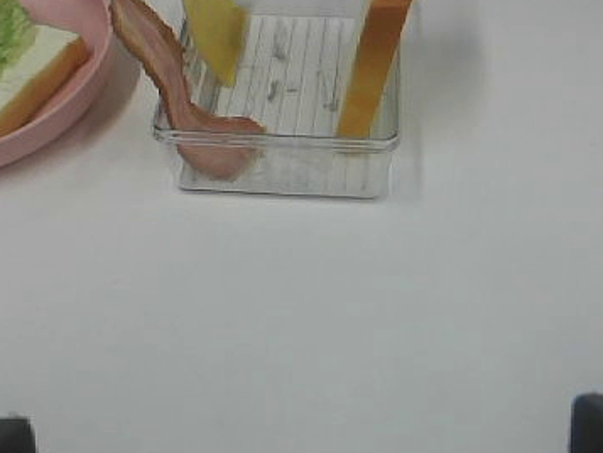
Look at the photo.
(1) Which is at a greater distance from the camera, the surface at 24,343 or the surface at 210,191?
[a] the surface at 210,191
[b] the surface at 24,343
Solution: a
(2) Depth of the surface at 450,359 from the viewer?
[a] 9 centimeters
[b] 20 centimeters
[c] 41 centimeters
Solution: c
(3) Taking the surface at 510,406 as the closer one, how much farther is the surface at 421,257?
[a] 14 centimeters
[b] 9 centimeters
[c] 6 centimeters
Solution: c
